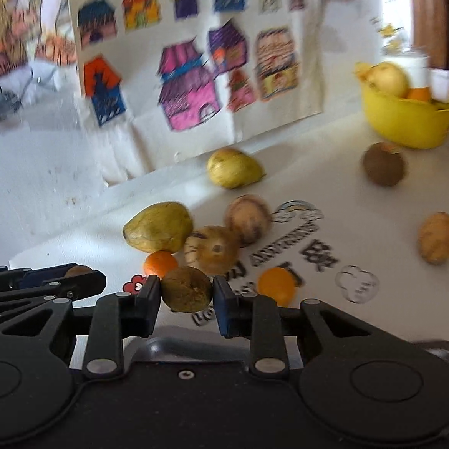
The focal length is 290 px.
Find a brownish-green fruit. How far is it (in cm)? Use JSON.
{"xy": [186, 289], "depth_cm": 13.1}
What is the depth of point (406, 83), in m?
0.282
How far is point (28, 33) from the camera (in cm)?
22.2
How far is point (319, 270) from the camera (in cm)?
25.6
